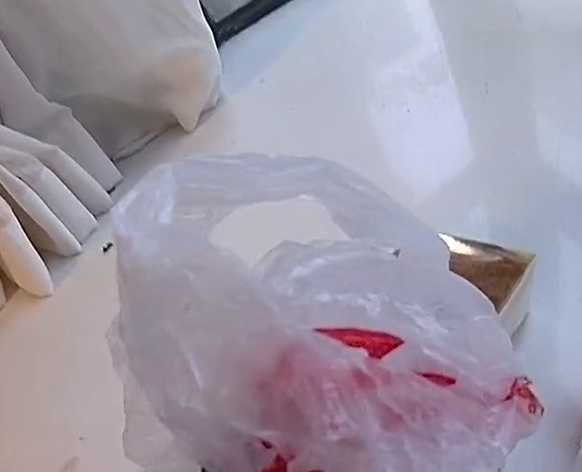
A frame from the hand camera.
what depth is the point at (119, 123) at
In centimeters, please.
55 centimeters.

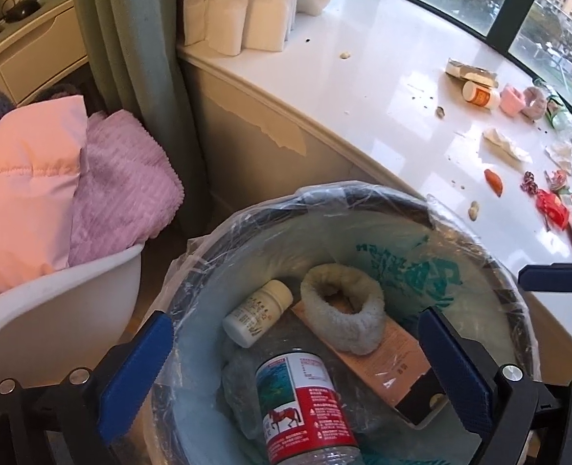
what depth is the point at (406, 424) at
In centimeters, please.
20 centimeters.

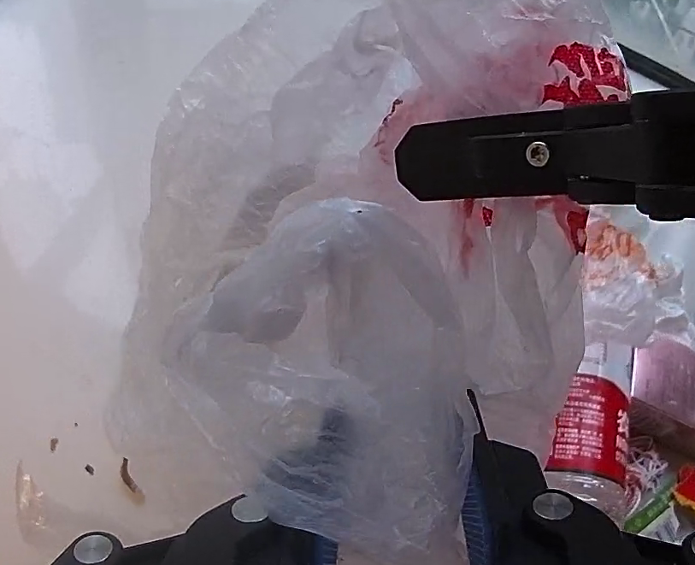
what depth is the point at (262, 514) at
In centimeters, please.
8 centimeters.

